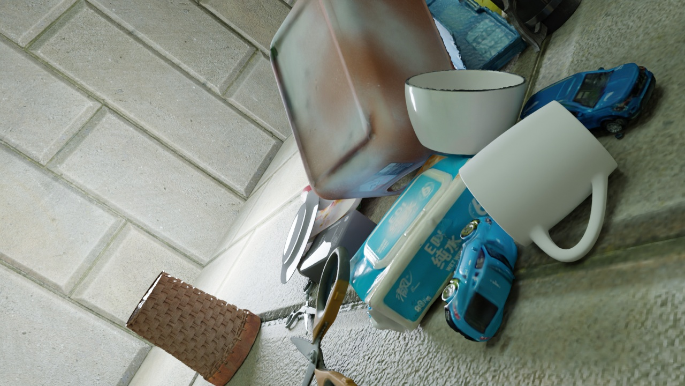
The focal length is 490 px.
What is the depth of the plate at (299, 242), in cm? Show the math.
Edges: (314, 192), (282, 282)
Physical size ≈ 16.9 cm
Size in pixels = √((314 − 282)² + (282 − 192)²) = 96 px
Distance = focal length × physical size ÷ size in pixels = 490 × 16.9 ÷ 96 = 86.3 cm
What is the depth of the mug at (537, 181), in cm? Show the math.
Edges: (488, 143), (592, 247)
Physical size ≈ 11.1 cm
Size in pixels = √((592 − 488)² + (247 − 143)²) = 147 px
Distance = focal length × physical size ÷ size in pixels = 490 × 11.1 ÷ 147 = 37.0 cm
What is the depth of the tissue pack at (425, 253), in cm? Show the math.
Edges: (469, 158), (363, 301)
Physical size ≈ 18.3 cm
Size in pixels = √((469 − 363)² + (301 − 158)²) = 178 px
Distance = focal length × physical size ÷ size in pixels = 490 × 18.3 ÷ 178 = 50.4 cm
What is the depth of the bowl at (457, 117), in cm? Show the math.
Edges: (405, 98), (524, 98)
Physical size ≈ 11.9 cm
Size in pixels = 524 − 405 = 119 px
Distance = focal length × physical size ÷ size in pixels = 490 × 11.9 ÷ 119 = 49.0 cm
